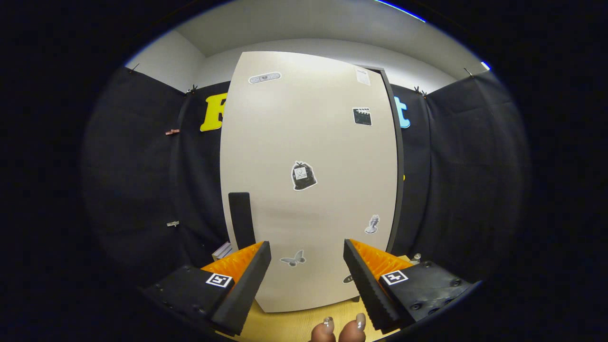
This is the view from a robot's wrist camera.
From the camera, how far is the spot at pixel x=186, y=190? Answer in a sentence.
In camera coordinates, the spot at pixel x=186, y=190 has a depth of 658 mm.
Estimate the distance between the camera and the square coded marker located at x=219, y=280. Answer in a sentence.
From the viewpoint of this photo, the square coded marker located at x=219, y=280 is 59 mm away.
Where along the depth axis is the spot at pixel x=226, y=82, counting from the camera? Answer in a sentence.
The spot at pixel x=226, y=82 has a depth from the camera of 682 mm.
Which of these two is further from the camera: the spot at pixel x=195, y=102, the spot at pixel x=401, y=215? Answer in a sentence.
When the spot at pixel x=195, y=102 and the spot at pixel x=401, y=215 are compared by camera distance, the farther is the spot at pixel x=401, y=215.
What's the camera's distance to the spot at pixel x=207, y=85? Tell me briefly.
The spot at pixel x=207, y=85 sits 701 mm from the camera.
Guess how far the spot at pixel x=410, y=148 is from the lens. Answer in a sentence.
The scene depth at the spot at pixel x=410, y=148 is 867 mm.
